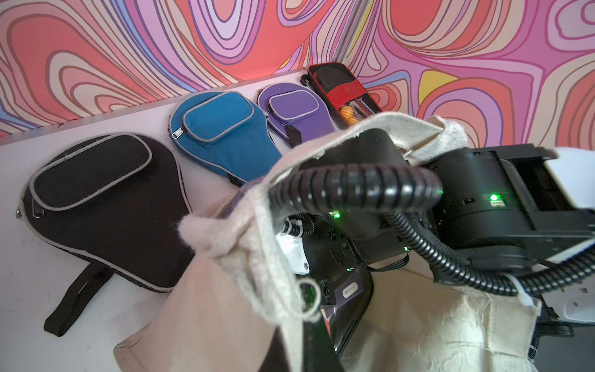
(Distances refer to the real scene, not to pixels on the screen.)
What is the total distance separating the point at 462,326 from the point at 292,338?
0.235 metres

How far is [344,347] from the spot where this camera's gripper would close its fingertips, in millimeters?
287

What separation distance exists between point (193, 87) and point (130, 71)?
0.441 feet

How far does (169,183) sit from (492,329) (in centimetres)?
44.8

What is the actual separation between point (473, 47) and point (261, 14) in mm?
540

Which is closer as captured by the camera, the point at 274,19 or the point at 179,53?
the point at 179,53

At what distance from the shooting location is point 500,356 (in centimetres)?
18.3

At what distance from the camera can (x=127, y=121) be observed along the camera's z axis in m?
0.426

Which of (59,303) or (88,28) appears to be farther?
(88,28)

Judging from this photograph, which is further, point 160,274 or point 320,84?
point 320,84

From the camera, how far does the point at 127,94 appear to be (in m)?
0.443

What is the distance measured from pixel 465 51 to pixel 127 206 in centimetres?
81.4

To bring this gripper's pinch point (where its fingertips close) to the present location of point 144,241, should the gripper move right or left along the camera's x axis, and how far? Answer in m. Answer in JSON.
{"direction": "left", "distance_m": 0.226}

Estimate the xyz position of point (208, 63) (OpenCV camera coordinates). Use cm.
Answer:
(-22.2, -27.7, 51.4)

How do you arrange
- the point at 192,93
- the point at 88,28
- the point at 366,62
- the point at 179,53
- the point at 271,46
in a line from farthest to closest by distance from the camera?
the point at 366,62 → the point at 271,46 → the point at 192,93 → the point at 179,53 → the point at 88,28

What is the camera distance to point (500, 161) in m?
0.150

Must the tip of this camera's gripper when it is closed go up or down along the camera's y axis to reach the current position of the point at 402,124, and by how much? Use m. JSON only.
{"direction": "up", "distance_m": 0.083}

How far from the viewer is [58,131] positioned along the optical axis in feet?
1.286

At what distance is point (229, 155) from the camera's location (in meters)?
0.422

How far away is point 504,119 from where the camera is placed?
0.534m

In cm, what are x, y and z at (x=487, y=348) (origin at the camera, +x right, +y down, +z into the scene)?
(17.4, 14.3, 19.1)

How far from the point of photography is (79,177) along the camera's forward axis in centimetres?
31.0

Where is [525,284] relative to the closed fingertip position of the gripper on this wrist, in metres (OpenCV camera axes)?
(0.135, 0.006, 0.029)

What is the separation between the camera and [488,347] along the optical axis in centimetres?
19.1

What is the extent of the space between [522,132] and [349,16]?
60.0 centimetres

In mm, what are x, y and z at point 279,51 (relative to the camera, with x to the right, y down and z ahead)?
(-57, -370, 626)

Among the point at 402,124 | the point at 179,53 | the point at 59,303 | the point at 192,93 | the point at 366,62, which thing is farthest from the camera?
the point at 366,62
